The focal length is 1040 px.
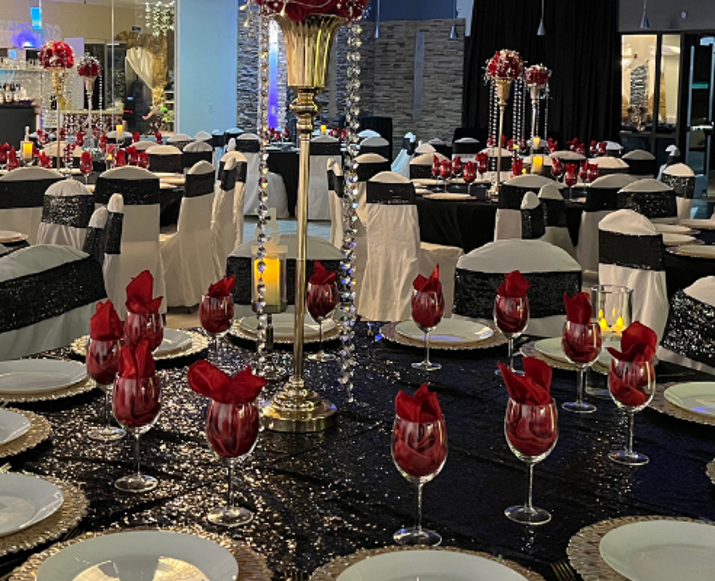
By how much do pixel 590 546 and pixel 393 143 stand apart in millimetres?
14813

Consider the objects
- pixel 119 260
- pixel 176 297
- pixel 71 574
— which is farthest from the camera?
pixel 176 297

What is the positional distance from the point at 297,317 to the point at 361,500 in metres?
0.51

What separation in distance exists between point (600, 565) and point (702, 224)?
4436 millimetres

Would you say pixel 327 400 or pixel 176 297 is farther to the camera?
pixel 176 297

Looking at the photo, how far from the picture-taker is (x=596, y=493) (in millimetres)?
1689

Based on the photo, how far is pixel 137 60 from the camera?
46.7 feet

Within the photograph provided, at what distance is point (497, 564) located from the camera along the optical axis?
4.48ft

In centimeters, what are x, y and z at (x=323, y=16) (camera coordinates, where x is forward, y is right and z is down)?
(192, -6, -51)

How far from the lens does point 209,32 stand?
49.2 ft

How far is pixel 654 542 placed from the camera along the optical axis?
1.48 metres

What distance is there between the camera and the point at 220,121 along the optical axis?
15.4 metres

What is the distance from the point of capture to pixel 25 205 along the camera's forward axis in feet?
19.4

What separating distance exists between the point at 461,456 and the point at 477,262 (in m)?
1.40

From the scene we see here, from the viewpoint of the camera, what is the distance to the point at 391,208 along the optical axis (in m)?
6.33

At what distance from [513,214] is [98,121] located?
8.90 metres

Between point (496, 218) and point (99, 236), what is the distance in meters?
2.68

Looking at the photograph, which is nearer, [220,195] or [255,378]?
[255,378]

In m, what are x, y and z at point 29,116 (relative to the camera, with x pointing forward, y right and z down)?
(12.53, -3.90, -2.07)

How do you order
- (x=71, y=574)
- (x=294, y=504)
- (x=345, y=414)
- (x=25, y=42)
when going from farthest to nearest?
(x=25, y=42) → (x=345, y=414) → (x=294, y=504) → (x=71, y=574)

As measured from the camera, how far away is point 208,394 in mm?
1540

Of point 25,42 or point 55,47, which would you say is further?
point 25,42

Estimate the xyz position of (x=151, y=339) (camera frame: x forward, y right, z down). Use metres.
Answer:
(2.01, -0.39, 0.09)
